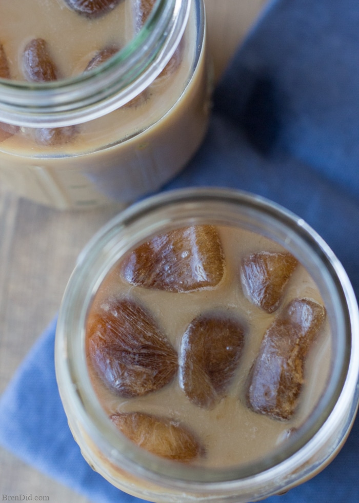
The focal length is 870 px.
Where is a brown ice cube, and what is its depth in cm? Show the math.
Position in the image: (283, 359)
Edge pixels: (263, 413), (307, 298)
Size in the image = √((307 − 263)² + (413 − 298)²) = 123 px
True size ≈ 3.6 cm
Distance = focal length × true size / size in the image = 870 × 3.6 / 123 = 25.5 cm
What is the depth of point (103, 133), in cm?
27.3
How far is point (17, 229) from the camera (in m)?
0.339
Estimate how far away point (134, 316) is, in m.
0.258
